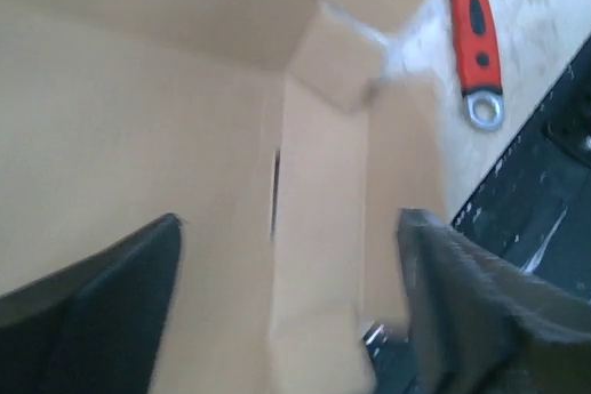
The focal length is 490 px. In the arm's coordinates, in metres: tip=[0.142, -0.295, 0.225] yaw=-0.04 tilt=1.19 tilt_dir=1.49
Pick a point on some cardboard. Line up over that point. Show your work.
Cardboard: pixel (102, 72)
Spot straight below the gripper: (275, 270)
Offset right in the picture ≈ -0.121 m
Offset up in the picture ≈ 0.123 m
Picture right, in the arm's axes = (cos(yaw), sin(yaw)) = (cos(-0.04), sin(-0.04)) = (0.999, -0.040)
Picture up, in the arm's axes = (-sin(yaw), cos(yaw)) = (0.040, 0.999)
Move = offset right · picture right + offset up · picture up = -0.121 · (0.999, -0.040) + 0.123 · (0.040, 0.999) = (-0.116, 0.128) m
Goal = tip + move = (0.142, -0.295) + (-0.116, 0.128) = (0.026, -0.167) m
Length of the move = √((-0.116)² + 0.128²) = 0.173 m
Lined up before moving (within 0.02 m)? 0.173 ≥ 0.02, so no
